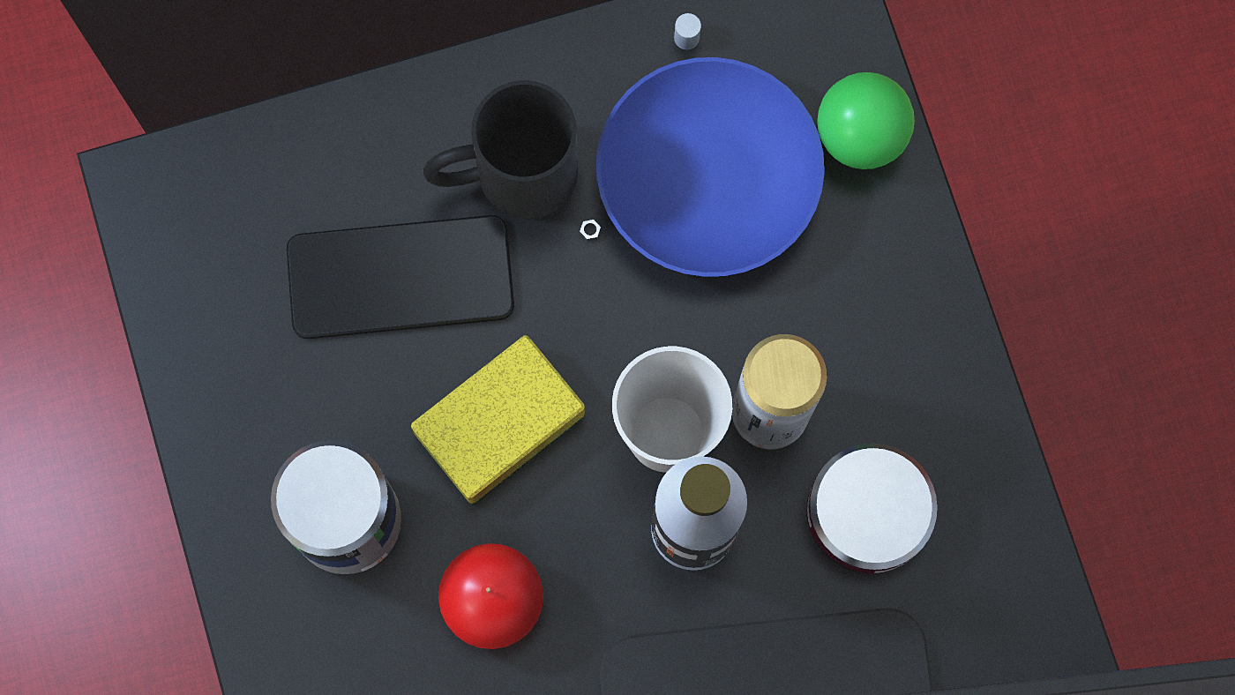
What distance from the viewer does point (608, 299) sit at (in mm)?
1585

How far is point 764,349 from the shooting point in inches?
56.76

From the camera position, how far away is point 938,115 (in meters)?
2.28

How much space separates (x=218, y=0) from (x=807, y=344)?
0.75 metres

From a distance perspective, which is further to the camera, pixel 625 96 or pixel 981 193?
pixel 981 193

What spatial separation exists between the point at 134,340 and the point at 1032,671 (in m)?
0.65

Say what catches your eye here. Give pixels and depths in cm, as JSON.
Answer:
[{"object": "nut", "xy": [593, 224], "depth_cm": 159.1}, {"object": "mug", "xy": [517, 146], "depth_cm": 160.4}]

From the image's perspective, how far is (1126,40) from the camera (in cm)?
229.5

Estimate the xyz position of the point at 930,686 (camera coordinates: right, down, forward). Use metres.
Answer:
(0.208, 0.226, 1.522)

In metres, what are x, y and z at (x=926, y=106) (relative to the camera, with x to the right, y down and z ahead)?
(0.308, -0.241, 2.279)

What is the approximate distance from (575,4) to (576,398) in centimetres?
78.0

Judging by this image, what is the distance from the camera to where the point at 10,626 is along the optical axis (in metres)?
2.16

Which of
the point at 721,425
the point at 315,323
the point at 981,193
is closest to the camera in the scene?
the point at 721,425

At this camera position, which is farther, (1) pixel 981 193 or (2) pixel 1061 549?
(1) pixel 981 193

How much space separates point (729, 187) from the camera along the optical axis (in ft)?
5.25

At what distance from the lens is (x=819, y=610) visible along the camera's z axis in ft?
5.06

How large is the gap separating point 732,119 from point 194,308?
39.8 cm

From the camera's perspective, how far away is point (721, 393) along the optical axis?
1.48 meters
